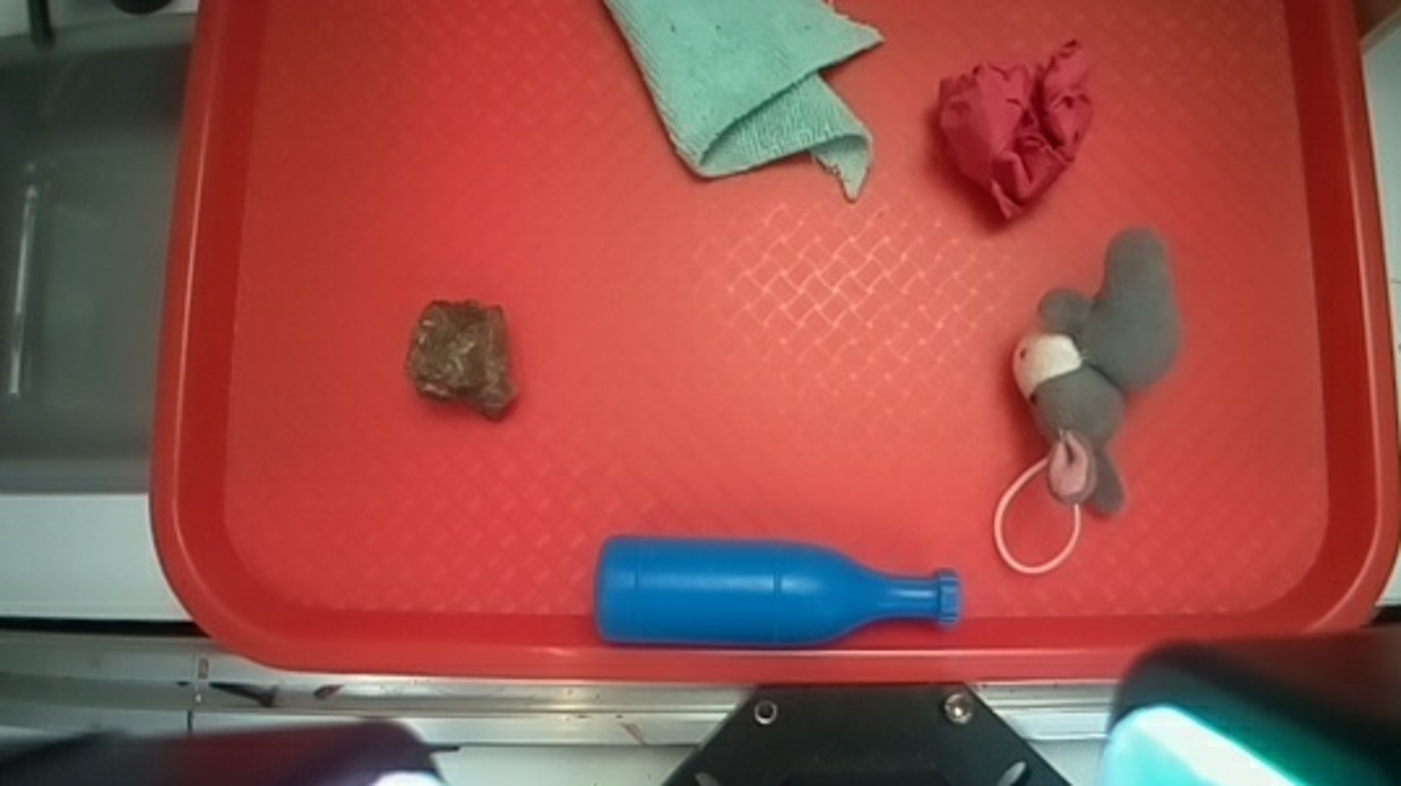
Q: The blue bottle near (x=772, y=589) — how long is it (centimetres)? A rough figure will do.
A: Around 11 cm.
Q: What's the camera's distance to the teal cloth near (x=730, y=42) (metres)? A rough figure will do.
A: Around 0.29 m.
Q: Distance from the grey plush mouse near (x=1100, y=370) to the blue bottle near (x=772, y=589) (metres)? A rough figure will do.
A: Around 0.12 m.
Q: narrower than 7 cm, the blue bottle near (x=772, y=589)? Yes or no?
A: Yes.
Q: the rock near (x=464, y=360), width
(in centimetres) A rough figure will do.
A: Around 3 cm.
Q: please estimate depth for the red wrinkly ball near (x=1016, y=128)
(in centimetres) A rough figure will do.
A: Around 27 cm.
